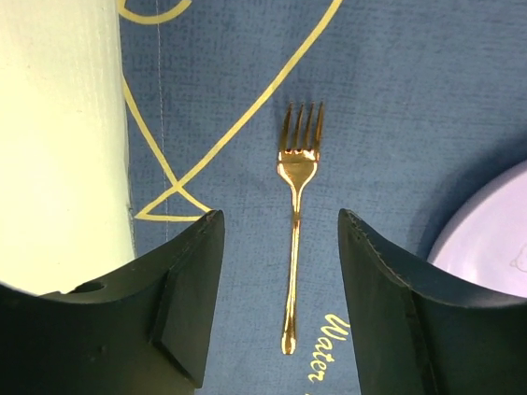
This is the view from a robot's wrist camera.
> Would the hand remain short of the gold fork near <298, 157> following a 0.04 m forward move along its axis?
yep
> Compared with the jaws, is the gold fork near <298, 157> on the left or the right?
right
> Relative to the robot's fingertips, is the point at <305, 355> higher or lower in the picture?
lower
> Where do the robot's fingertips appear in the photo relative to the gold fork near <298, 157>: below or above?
below
